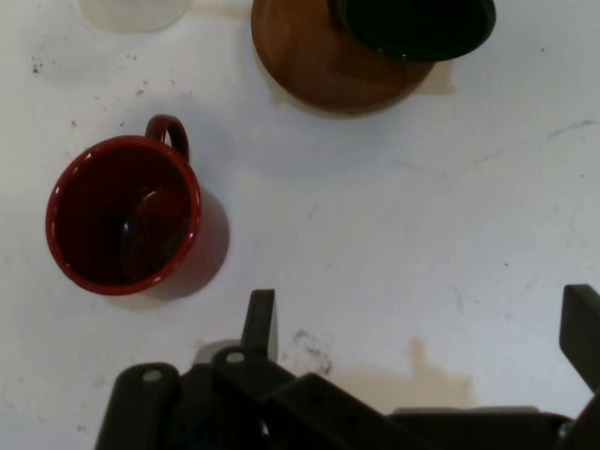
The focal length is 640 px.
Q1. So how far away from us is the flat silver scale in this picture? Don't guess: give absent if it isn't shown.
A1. absent

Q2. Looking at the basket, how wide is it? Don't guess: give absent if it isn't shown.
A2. absent

